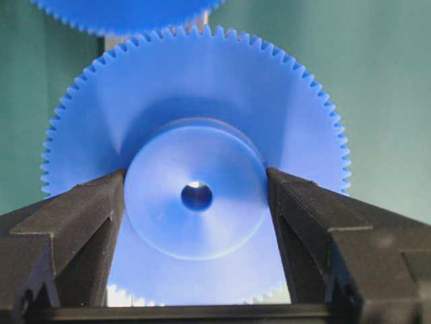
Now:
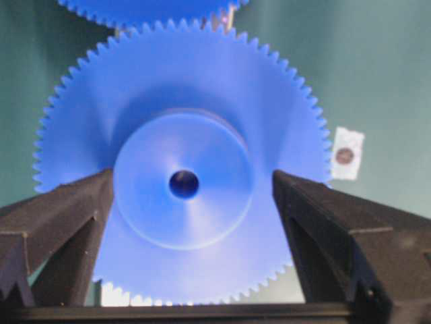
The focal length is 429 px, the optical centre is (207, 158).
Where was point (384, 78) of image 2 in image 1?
[357, 67]
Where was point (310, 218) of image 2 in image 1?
on the gripper
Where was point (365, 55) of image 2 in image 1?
[339, 46]
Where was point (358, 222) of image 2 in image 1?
on the gripper
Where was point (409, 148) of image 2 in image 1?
[383, 131]
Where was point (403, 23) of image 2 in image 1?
[374, 16]
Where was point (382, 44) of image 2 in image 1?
[355, 35]
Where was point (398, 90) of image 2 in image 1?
[370, 78]
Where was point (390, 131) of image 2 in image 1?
[364, 115]
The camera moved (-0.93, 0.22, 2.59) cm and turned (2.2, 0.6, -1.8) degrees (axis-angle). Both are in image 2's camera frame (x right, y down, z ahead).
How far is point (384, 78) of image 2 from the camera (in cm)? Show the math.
In image 1: (357, 67)
Lens distortion: small
Without the rotation = (357, 67) rotated by (-2.2, -0.6, 1.8) degrees = (353, 89)
Disparity in x = 353 - 384 = -31 px
Pixels from centre = 353 - 207 = 146 px
Depth = (focal length · move right - pixels from centre · move ahead) / disparity = (429 · (-0.93) - 146 · 2.59) / (-31) = (-398.97 - 378.14) / (-31) = -777.11 / (-31) = 25.1 cm
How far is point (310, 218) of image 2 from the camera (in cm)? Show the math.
In image 1: it moves with the camera, so can't triangulate
Estimated depth ≈ 12.6 cm
